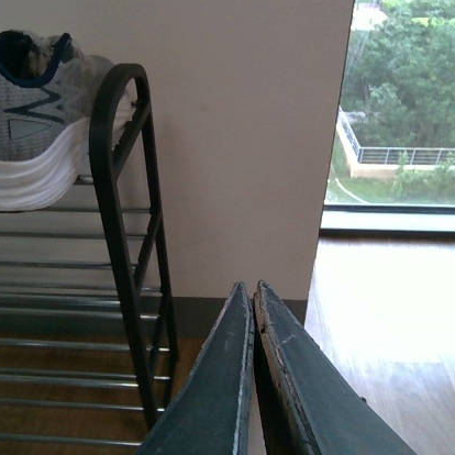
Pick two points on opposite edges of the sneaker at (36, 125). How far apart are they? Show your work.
Real size ≈ 13.2 cm
Edges: (10, 31), (57, 199)
Apparent size = √((57 − 10)² + (199 − 31)²) = 174 px
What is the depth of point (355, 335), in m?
0.846
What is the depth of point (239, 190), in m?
0.586
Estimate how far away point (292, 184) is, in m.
0.582
